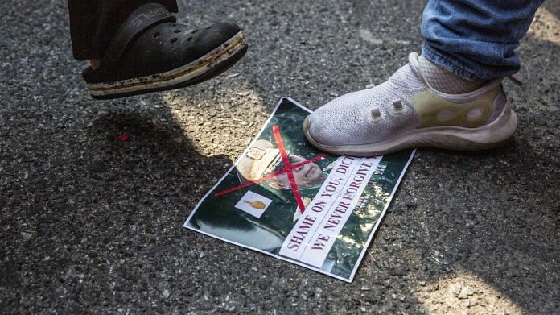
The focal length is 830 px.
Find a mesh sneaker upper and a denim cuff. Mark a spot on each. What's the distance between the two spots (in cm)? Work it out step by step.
Mesh sneaker upper: at (389, 117), depth ≈ 106.5 cm
Denim cuff: at (455, 64), depth ≈ 102.2 cm
Gap in the image plane ≈ 9.9 cm
Depth gap = 106.5 - 102.2 = 4.3 cm
Total distance = √(gap in the image plane² + depth gap²) = √(9.9² + 4.3²) = 10.8 cm
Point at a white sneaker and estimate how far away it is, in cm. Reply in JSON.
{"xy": [411, 117], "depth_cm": 106.7}
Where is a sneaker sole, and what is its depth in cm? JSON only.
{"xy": [432, 138], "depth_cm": 108.9}
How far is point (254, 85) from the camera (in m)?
1.230
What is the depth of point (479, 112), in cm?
106.4
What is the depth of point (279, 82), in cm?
123.9
